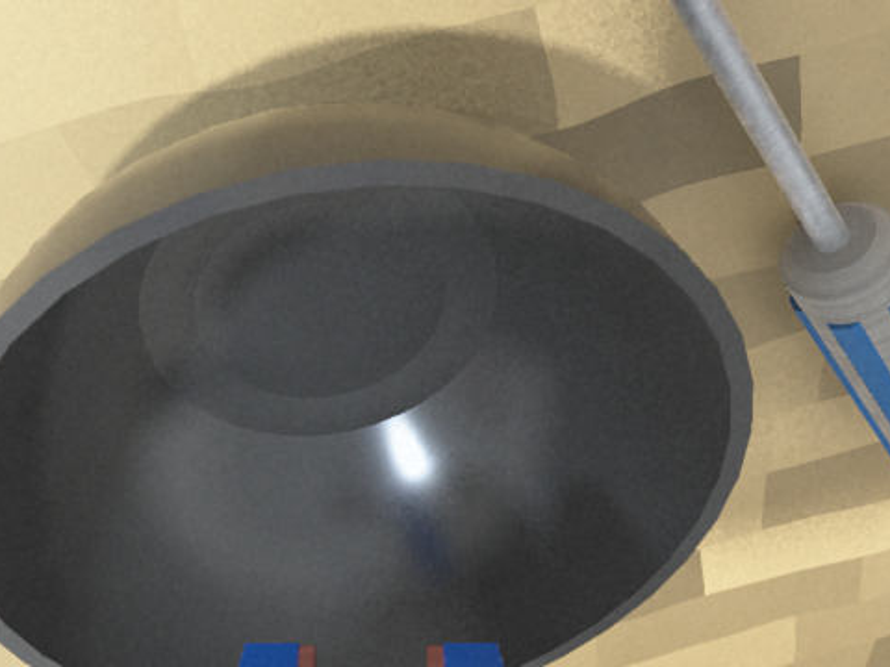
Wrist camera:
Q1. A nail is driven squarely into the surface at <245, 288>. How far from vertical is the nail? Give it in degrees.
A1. Approximately 0°.

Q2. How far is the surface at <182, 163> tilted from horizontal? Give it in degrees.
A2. Approximately 79°.

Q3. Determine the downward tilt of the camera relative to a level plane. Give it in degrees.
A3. Approximately 47°.

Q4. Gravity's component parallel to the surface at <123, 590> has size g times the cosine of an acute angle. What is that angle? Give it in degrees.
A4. Approximately 17°.

